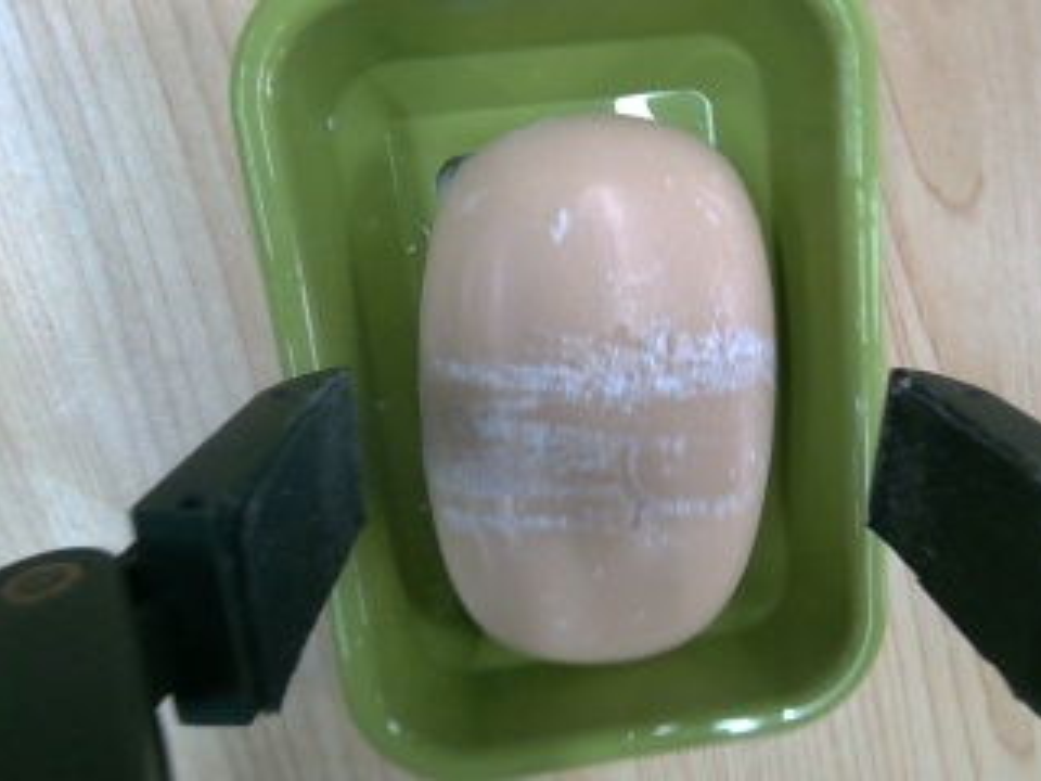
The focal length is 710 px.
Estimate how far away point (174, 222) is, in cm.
12.7
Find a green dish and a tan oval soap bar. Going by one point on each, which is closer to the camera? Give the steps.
Green dish: at (385, 86), depth ≈ 11.4 cm
Tan oval soap bar: at (600, 320), depth ≈ 8.9 cm
Comparison: 8.9 < 11.4
Closer: tan oval soap bar
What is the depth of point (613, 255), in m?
0.09
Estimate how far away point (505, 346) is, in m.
0.09
